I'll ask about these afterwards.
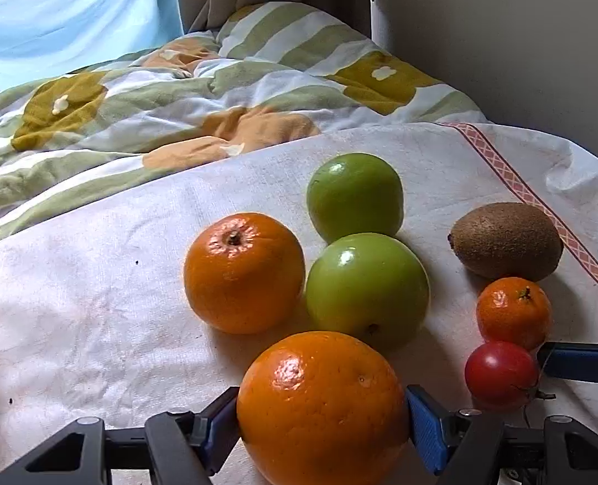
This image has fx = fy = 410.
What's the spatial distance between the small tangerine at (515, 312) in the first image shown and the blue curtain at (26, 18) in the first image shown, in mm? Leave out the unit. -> 1554
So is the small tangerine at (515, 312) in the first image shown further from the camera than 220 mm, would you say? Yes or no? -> No
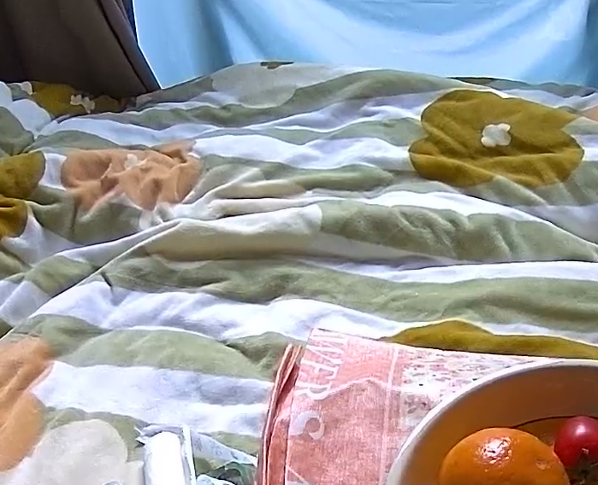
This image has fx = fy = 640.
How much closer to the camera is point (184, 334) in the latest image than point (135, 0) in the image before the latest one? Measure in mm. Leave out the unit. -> 409
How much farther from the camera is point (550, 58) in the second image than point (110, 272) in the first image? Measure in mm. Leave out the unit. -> 1178
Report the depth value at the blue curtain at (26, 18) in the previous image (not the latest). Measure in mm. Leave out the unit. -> 1012
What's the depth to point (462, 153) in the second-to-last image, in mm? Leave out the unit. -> 303
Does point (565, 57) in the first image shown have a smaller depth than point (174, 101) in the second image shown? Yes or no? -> Yes
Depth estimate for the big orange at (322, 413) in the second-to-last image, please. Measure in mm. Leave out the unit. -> 111
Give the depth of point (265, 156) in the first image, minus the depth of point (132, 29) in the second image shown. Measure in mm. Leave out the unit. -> -1131
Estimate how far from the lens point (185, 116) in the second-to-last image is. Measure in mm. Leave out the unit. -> 711
